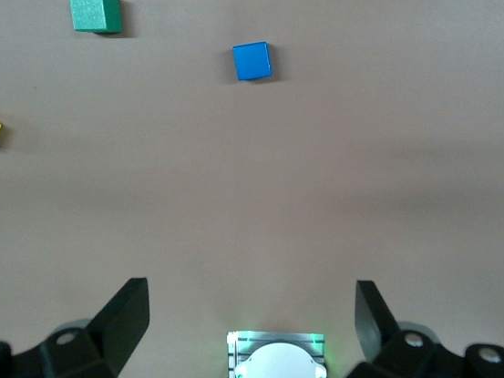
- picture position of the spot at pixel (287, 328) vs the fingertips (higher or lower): lower
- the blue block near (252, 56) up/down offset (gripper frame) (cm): up 17
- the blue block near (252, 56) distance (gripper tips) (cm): 40
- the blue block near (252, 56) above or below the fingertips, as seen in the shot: above
